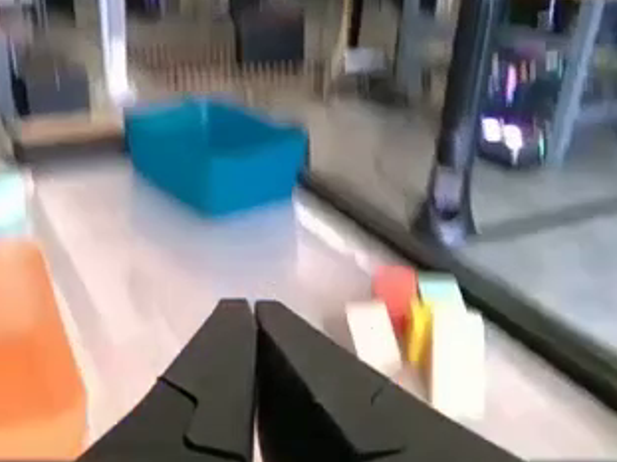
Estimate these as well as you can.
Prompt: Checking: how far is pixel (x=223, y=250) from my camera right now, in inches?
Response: 22.2

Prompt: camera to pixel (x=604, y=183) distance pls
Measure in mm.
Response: 3244

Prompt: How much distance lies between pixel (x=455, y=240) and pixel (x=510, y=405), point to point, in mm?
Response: 2191

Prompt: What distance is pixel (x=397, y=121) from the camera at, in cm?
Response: 391.6

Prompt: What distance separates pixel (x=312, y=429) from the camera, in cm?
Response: 7.1

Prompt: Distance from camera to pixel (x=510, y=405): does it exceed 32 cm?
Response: yes

